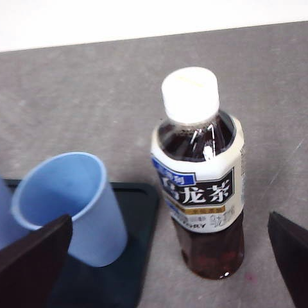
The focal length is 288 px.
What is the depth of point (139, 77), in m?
0.548
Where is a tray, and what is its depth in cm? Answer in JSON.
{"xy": [131, 257], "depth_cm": 30.4}
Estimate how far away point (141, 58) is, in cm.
59.4
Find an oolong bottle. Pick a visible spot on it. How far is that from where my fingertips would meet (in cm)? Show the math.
Where the fingertips would meet: pixel (172, 222), depth: about 12.3 cm
Oolong bottle: pixel (203, 175), depth: about 16.5 cm
Forward = object depth - fingertip depth = 16.5 - 12.3 = 4.2 cm
Right of the fingertips: about 1.8 cm
Down from the fingertips: about -1.7 cm
Distance = sqrt(forward^2 + right^2 + down^2) = sqrt(4.2^2 + 1.8^2 + (-1.7)^2) = 4.9 cm
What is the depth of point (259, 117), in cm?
42.1
